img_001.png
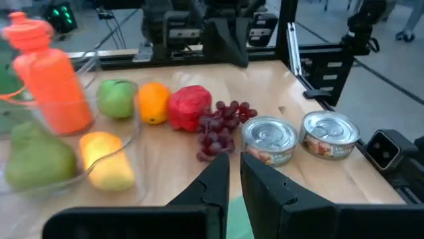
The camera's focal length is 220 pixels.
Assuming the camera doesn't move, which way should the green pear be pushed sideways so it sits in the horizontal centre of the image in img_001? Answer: right
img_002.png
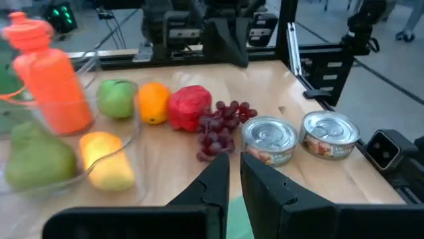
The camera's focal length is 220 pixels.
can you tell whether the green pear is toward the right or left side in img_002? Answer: left
